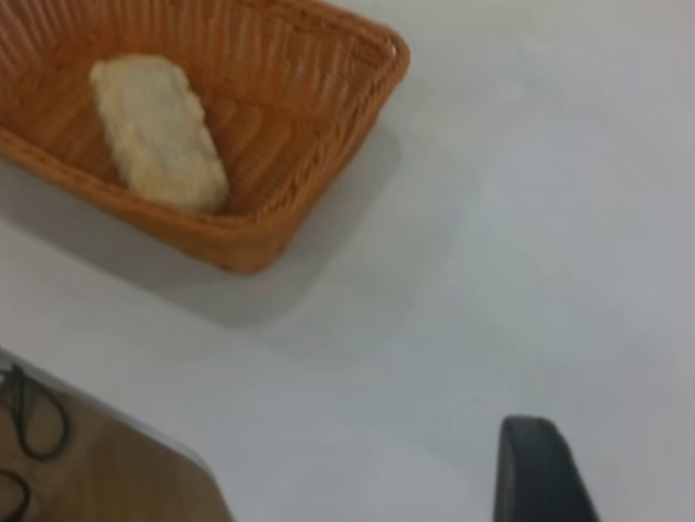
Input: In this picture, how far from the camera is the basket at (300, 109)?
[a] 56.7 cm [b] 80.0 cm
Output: [a]
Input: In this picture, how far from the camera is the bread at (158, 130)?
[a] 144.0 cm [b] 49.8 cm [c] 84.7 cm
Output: [b]
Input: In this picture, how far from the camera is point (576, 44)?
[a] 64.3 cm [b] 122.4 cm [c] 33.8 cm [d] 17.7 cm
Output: [a]
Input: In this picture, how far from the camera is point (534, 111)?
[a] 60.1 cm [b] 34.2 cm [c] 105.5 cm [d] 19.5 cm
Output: [a]
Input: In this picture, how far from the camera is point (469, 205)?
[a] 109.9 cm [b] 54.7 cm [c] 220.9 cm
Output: [b]
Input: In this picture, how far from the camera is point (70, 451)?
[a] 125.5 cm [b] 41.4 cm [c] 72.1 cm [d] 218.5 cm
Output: [a]
